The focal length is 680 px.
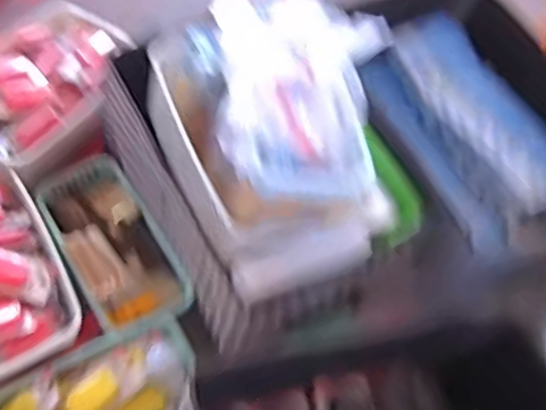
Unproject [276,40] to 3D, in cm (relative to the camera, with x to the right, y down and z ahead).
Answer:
(0.1, -17.3, 71.8)

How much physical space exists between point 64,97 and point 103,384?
435 millimetres

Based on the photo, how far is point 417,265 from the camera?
0.884 m

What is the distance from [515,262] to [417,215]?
15.6 cm

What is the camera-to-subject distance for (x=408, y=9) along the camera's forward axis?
1.084 m

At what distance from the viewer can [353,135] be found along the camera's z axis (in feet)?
2.340

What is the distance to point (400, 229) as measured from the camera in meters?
0.846

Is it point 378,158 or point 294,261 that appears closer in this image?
point 294,261

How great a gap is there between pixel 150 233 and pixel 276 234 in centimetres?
24.4

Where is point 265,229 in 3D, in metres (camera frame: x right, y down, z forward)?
(-0.011, 0.027, 0.719)

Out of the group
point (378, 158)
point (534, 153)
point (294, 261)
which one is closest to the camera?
point (294, 261)

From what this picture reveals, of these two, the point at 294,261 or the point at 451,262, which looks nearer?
the point at 294,261

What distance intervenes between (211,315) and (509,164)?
478mm

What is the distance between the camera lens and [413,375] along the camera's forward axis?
2.245 ft

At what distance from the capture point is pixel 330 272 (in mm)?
748

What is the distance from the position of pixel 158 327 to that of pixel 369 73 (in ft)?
1.677

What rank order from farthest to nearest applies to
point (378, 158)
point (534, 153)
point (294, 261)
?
point (534, 153), point (378, 158), point (294, 261)

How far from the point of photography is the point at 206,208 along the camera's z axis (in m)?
0.784

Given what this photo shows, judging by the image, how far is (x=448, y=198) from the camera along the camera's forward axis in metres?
0.885

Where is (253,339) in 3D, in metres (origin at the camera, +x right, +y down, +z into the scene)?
(-0.024, 0.147, 0.748)

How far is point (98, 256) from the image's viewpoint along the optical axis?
871 millimetres

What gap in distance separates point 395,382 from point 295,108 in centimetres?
28.5
